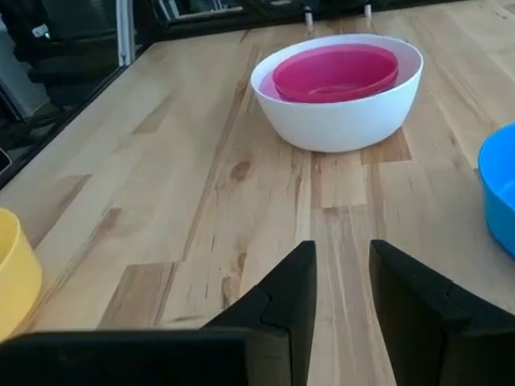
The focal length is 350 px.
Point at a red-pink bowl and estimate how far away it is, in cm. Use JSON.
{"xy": [336, 71], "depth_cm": 38.8}
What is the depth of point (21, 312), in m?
0.226
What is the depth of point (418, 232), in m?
0.245
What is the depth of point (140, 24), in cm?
67.8
